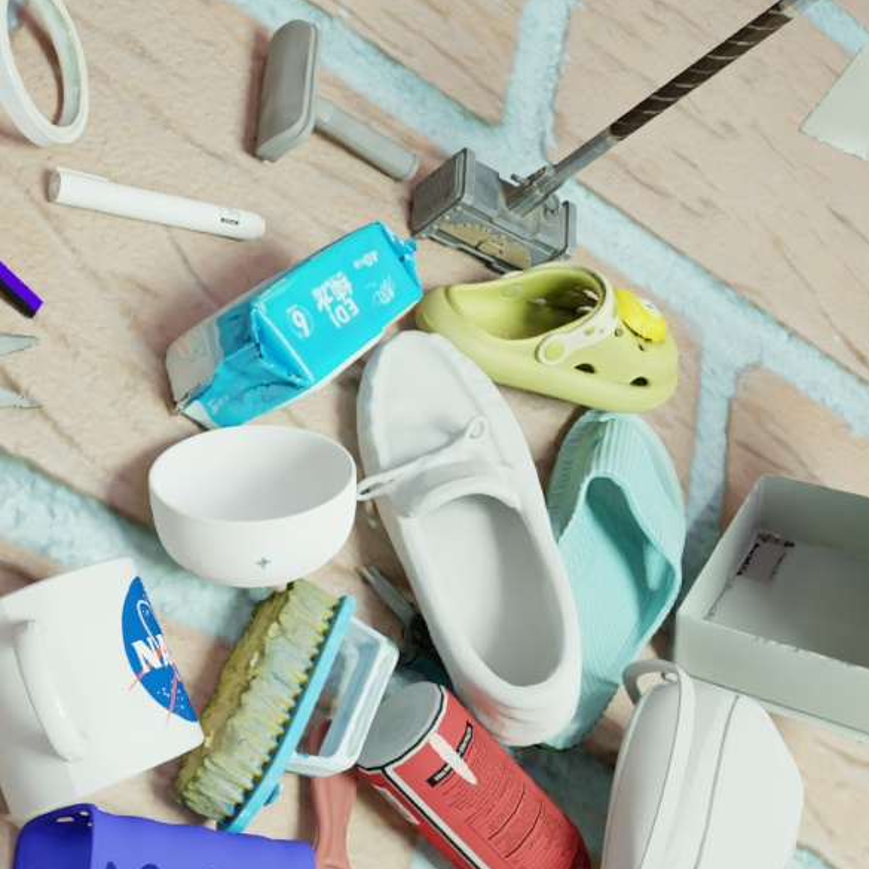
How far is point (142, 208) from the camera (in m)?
0.762
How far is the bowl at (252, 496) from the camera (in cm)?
69.5
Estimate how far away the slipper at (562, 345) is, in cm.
85.8
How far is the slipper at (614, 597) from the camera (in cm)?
82.6
